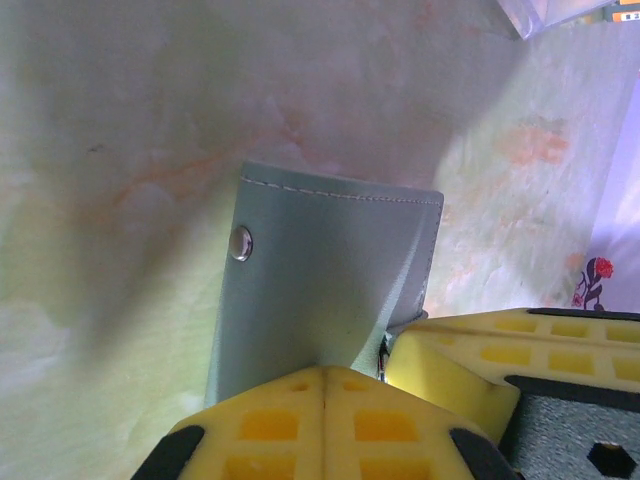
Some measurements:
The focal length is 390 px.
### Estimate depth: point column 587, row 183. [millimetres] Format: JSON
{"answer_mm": 425}

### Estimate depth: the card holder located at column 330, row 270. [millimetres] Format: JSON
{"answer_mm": 87}

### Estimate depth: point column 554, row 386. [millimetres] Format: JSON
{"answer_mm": 69}

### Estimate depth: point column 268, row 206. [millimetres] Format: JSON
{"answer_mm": 76}

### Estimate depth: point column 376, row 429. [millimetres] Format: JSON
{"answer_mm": 71}

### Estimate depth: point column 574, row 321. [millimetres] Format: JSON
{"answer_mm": 99}

